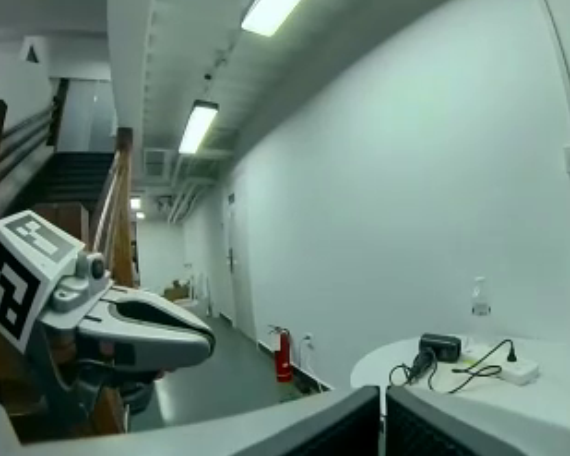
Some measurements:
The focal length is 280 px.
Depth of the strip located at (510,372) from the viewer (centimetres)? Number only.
45.3
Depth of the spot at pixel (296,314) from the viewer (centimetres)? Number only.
218.9
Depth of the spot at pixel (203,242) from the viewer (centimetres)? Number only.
562.6
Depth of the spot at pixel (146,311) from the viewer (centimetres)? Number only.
25.8
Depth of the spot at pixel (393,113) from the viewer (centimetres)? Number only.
119.7
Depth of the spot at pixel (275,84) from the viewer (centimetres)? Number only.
249.2
